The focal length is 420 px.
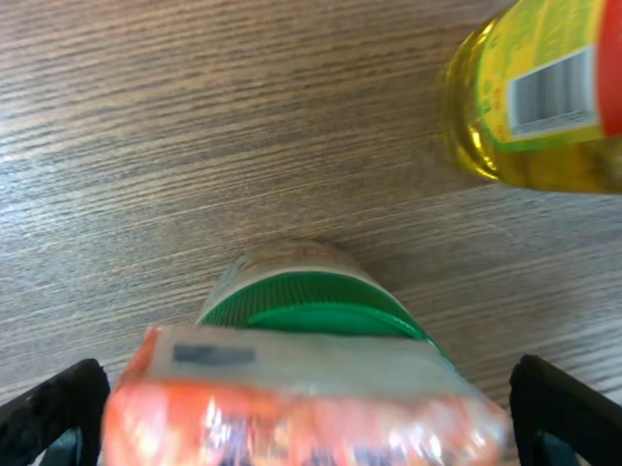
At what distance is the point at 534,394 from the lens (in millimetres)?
86

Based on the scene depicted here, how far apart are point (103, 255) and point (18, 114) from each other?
0.058 metres

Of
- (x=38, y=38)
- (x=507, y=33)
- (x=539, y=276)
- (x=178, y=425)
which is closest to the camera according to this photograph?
(x=178, y=425)

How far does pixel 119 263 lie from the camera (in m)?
0.157

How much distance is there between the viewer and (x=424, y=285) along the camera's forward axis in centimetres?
16.8

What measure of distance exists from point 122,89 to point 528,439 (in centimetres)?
16.1

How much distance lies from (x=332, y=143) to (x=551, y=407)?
110 mm

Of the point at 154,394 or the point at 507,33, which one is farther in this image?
the point at 507,33

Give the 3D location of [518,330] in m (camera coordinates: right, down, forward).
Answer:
(0.086, 0.041, 0.173)

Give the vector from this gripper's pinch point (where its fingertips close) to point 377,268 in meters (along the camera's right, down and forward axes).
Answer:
(0.027, -0.020, 0.070)

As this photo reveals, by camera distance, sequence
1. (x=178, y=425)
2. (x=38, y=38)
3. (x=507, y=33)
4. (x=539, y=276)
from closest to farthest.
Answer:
(x=178, y=425)
(x=507, y=33)
(x=38, y=38)
(x=539, y=276)

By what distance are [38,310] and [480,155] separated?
0.169 metres

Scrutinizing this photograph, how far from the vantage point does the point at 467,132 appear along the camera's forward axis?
0.471ft

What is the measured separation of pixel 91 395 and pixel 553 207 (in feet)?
0.561

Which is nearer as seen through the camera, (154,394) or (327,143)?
(154,394)

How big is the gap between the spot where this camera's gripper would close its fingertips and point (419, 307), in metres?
0.086

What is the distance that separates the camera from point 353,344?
0.073 m

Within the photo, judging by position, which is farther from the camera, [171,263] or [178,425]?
[171,263]

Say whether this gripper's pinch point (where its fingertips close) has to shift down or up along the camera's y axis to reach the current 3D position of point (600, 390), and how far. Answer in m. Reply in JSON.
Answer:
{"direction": "down", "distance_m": 0.034}

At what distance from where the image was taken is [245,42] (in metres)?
0.152

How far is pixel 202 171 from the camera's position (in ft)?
0.511

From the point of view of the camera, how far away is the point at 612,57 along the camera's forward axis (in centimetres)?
8.1

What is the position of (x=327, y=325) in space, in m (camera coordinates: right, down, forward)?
(0.003, 0.017, 0.079)

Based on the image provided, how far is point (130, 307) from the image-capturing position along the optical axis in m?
0.159

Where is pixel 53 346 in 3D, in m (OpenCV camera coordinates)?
(-0.098, 0.043, 0.158)

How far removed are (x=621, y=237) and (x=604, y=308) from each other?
0.100ft

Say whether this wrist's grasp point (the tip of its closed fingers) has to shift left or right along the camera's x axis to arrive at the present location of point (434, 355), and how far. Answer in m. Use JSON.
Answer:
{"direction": "right", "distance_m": 0.023}
